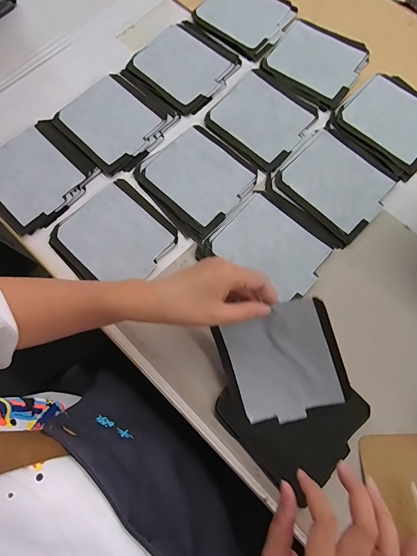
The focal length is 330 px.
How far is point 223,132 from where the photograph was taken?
496mm

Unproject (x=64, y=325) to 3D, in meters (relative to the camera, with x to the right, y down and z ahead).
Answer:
(-0.153, 0.051, 0.351)

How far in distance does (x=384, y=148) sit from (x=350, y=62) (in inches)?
6.26

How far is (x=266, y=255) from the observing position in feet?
1.418

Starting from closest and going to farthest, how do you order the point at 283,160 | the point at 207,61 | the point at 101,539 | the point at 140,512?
the point at 101,539 < the point at 140,512 < the point at 283,160 < the point at 207,61

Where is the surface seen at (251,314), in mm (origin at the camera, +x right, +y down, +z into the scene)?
(44, 36, 333)

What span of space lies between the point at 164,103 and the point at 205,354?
1.227ft

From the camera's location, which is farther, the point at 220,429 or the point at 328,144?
the point at 328,144

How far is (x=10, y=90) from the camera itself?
1.682 ft

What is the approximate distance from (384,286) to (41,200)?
46.3cm

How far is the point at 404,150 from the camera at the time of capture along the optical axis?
1.543 feet

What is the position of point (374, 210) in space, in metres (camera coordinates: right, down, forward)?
(0.223, -0.091, 0.443)

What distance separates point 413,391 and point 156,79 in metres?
0.555

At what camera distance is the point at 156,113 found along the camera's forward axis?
19.23 inches

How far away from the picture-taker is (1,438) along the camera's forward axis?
0.706ft

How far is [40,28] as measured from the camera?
21.49 inches

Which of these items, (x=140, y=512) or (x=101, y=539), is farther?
(x=140, y=512)

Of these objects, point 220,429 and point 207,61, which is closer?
point 220,429

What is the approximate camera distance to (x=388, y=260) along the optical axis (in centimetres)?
42.2

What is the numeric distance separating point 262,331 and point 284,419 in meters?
0.104

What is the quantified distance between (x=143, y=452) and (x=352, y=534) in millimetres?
182

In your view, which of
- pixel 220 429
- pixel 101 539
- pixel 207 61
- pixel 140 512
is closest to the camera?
pixel 101 539

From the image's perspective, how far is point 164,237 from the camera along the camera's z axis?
44.3 centimetres
